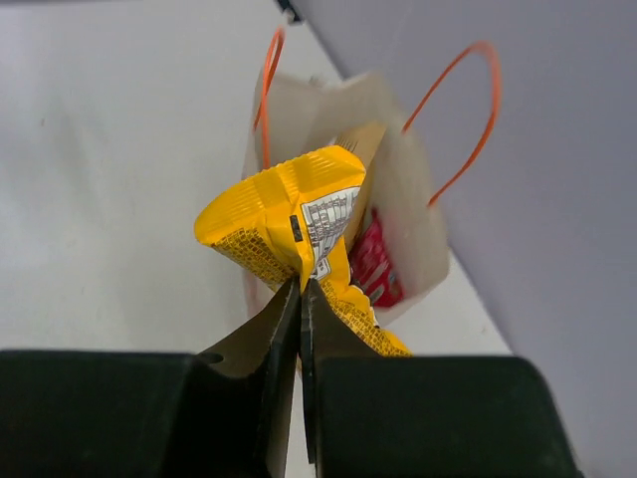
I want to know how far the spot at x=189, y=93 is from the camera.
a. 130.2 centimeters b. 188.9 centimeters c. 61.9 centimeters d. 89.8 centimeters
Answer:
c
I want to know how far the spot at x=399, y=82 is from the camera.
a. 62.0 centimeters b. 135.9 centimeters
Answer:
a
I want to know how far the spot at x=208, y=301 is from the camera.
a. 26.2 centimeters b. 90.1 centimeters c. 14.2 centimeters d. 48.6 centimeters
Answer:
d
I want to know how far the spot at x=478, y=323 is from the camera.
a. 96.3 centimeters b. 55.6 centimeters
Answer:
b
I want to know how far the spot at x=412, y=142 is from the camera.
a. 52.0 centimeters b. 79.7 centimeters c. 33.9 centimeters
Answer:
c
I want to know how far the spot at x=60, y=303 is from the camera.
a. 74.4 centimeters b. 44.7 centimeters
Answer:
b
